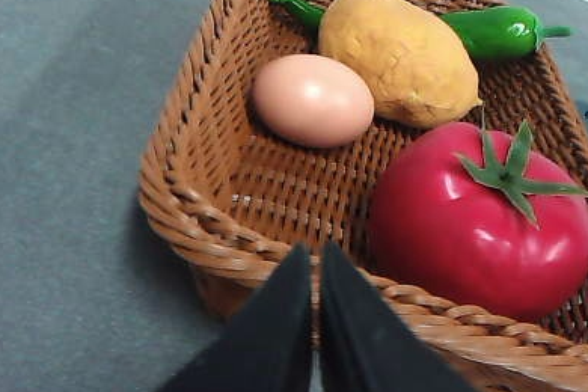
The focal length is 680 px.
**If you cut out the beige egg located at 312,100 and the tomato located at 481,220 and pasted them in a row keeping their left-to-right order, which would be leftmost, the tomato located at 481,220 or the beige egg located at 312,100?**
the beige egg

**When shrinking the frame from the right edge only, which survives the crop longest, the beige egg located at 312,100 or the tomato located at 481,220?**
the beige egg

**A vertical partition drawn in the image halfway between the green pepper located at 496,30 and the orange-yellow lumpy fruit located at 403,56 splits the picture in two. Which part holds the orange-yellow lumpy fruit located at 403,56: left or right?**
left

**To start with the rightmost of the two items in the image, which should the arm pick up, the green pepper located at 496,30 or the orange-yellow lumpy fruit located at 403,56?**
the green pepper

